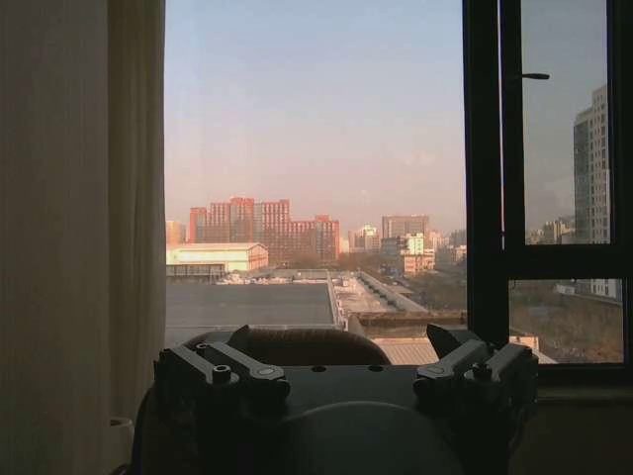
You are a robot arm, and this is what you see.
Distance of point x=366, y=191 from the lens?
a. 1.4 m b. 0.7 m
a. 1.4 m
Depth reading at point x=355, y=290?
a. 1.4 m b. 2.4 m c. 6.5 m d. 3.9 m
a. 1.4 m
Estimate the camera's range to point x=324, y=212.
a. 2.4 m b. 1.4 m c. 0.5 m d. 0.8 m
b. 1.4 m
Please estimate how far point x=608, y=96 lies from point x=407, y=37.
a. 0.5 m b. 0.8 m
b. 0.8 m
